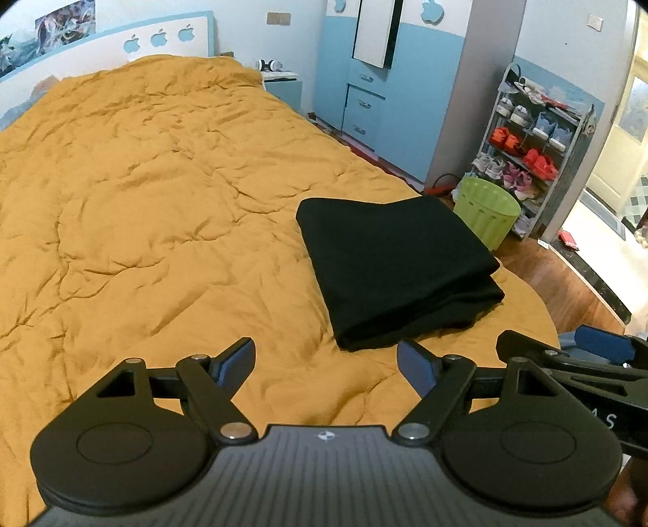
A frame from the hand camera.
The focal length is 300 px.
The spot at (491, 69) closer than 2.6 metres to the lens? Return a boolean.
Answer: true
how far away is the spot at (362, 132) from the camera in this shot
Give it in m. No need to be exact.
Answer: 1.84 metres
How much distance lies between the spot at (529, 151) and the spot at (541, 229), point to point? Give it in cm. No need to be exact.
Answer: 58 centimetres
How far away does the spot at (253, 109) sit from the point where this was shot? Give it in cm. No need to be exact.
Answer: 85 centimetres
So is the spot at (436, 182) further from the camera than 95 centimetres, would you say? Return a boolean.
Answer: true
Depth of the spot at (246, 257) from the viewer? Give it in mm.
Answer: 346 millimetres
